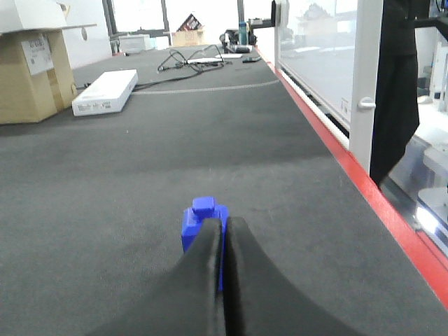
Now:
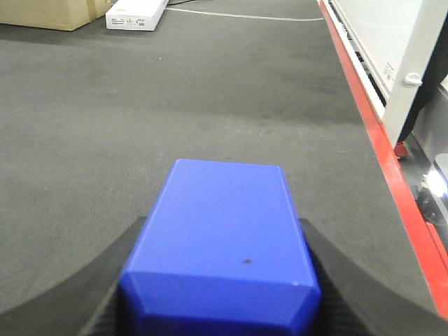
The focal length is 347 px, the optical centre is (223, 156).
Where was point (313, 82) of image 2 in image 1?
[278, 129]
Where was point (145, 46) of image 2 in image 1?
[112, 124]
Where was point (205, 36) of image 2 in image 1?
[170, 108]
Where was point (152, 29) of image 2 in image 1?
[119, 109]
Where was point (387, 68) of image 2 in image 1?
[342, 102]
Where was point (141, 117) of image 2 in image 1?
[107, 183]
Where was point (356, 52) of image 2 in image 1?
[312, 99]
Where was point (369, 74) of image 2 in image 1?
[328, 114]
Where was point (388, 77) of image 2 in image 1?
[345, 110]
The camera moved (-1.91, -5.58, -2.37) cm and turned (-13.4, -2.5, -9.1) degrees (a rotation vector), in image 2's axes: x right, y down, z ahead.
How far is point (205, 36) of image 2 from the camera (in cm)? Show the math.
Match in image 1: (170, 108)
Lens distortion: small
Corrected for the turn = (170, 108) rotated by (13.4, 2.5, 9.1) degrees = (198, 14)
Shift in y = 14 - 36 = -22 px
Pixels from centre = 14 - 156 = -142 px
Depth = (focal length * move down - pixels from centre * move ahead) / shift = (347 * (-5.58) - (-142) * (-2.37)) / (-22) = (-1936.26 - 336.54) / (-22) = -2272.8 / (-22) = 103.3 cm
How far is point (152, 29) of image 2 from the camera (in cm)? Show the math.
Match in image 1: (119, 109)
Lens distortion: small
Corrected for the turn = (119, 109) rotated by (13.4, 2.5, 9.1) degrees = (145, 7)
Shift in y = 7 - 29 = -22 px
Pixels from centre = 7 - 156 = -149 px
Depth = (focal length * move down - pixels from centre * move ahead) / shift = (347 * (-5.58) - (-149) * (-2.37)) / (-22) = (-1936.26 - 353.13) / (-22) = -2289.39 / (-22) = 104.1 cm
